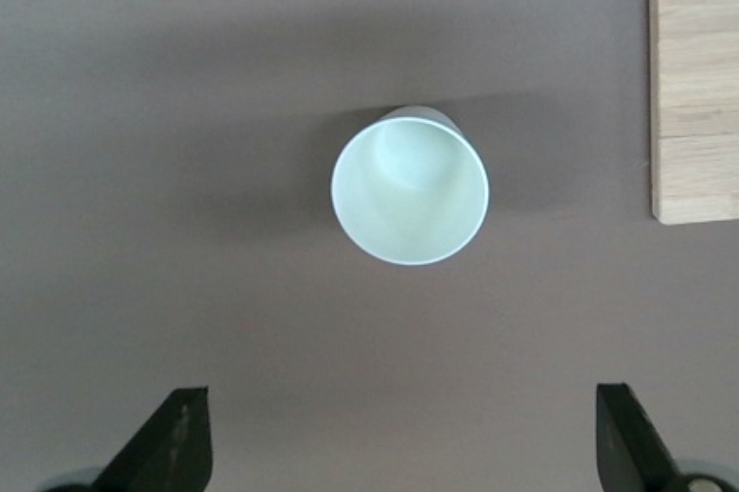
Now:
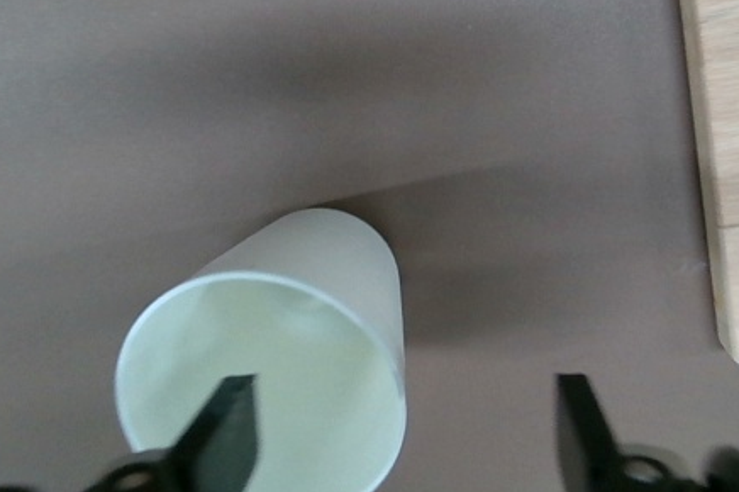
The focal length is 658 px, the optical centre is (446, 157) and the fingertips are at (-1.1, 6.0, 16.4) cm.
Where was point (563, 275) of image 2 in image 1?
[563, 162]
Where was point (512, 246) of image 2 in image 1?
[533, 141]
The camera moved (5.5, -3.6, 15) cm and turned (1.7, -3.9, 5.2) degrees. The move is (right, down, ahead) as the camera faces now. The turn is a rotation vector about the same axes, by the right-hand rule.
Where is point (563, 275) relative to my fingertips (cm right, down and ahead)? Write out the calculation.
Same point in image 1: (563, 162)
Lens distortion: small
Without the rotation = (563, 162) rotated by (-1.7, 3.9, -5.2) degrees = (611, 169)
Disparity in y = 169 - 275 = -106 px
Pixels from centre = 169 - 157 = 12 px
Depth = (focal length × move down - pixels from centre × move ahead) / disparity = (658 × (-3.6) - 12 × 15) / (-106) = (-2368.8 - 180) / (-106) = -2548.8 / (-106) = 24.0 cm
Right of the camera = (x - centre x) × depth / focal length = (563 - 446) × 24.0 / 658 = 4.3 cm
Down from the camera = (y - centre y) × depth / focal length = (275 - 157) × 24.0 / 658 = 4.3 cm
Offset = (right, down, depth) - fingertips = (4.3, 4.3, 24.0) - (-1.1, 6.0, 16.4) = (5.4, -1.7, 7.6) cm
Between the fingers? no
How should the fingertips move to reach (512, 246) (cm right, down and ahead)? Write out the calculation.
Same point in image 1: (533, 141)
Lens distortion: small
Without the rotation = (533, 141) rotated by (-1.7, 3.9, -5.2) degrees = (578, 150)
Disparity in y = 150 - 246 = -96 px
Pixels from centre = 150 - 157 = -7 px
Depth = (focal length × move down - pixels from centre × move ahead) / disparity = (658 × (-3.6) - (-7) × 15) / (-96) = (-2368.8 - (-105)) / (-96) = -2263.8 / (-96) = 23.6 cm
Right of the camera = (x - centre x) × depth / focal length = (512 - 446) × 23.6 / 658 = 2.4 cm
Down from the camera = (y - centre y) × depth / focal length = (246 - 157) × 23.6 / 658 = 3.2 cm
Offset = (right, down, depth) - fingertips = (2.4, 3.2, 23.6) - (-1.1, 6.0, 16.4) = (3.5, -2.8, 7.2) cm
Between the fingers? no
